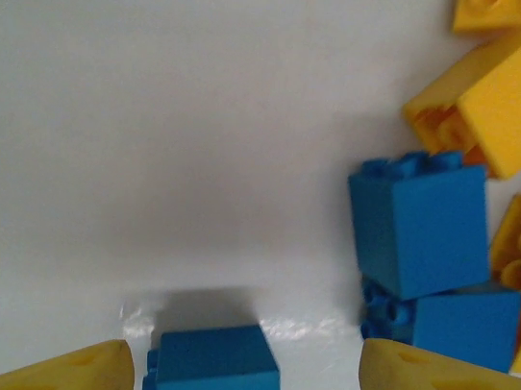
Query: Which of the yellow brick located at 483,109 or the blue lego located at 212,379 would a right-to-left scan of the image pass over first?
(A) the blue lego
(B) the yellow brick
Result: B
Query: Suppose I rotate this shot 90° clockwise to make it portrait. Will the blue lego located at 212,379 sit lower or higher in the frame than the yellow brick located at 483,109?
(A) higher
(B) lower
Result: A
Query: Reading the photo row by row from the top, which of the blue brick located at 466,324 or the yellow brick located at 483,109 would you reach first?
(A) the yellow brick
(B) the blue brick
Result: A
